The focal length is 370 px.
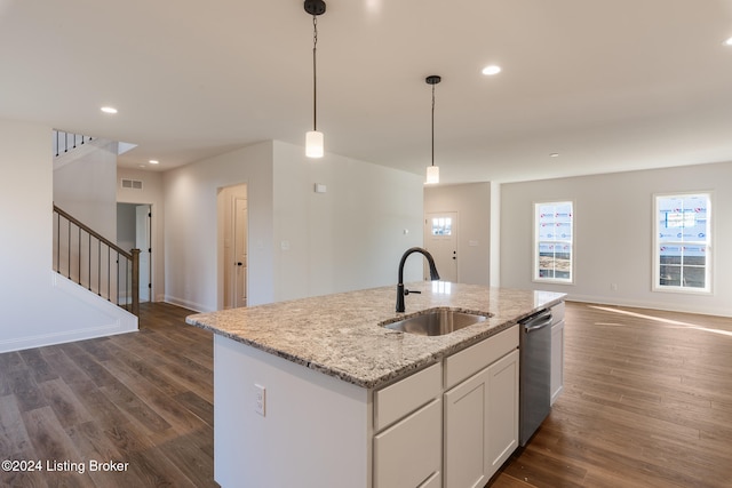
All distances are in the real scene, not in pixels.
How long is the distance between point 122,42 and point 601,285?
315 inches

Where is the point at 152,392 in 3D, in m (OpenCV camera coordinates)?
(-1.71, 1.19, 3.00)

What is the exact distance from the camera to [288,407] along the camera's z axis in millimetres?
1441

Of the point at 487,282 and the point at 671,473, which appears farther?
the point at 487,282

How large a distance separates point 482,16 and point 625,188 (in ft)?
20.6

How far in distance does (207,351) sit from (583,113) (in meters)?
4.66

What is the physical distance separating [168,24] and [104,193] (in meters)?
4.72

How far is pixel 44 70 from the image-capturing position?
9.43 ft

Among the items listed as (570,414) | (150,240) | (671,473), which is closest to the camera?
(671,473)

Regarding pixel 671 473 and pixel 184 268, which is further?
pixel 184 268

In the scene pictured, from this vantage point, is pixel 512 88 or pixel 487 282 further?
pixel 487 282

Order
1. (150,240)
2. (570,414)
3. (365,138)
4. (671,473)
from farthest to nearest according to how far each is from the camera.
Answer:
(150,240) > (365,138) > (570,414) > (671,473)

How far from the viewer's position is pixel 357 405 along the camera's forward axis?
121 centimetres

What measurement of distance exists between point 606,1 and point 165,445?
3.59 m

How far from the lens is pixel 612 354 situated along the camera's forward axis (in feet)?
13.3

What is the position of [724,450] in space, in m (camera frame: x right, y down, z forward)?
(2.18, 1.26, 2.28)

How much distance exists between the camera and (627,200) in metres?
6.88

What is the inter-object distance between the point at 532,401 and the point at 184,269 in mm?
6055

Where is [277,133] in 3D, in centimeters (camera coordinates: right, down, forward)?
(-107, -134, 452)

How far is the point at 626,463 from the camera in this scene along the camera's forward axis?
2.15 meters

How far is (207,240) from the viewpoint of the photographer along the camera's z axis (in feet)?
19.7

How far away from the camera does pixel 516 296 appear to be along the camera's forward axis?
8.97 feet

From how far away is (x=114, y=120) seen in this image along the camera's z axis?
4.09 meters
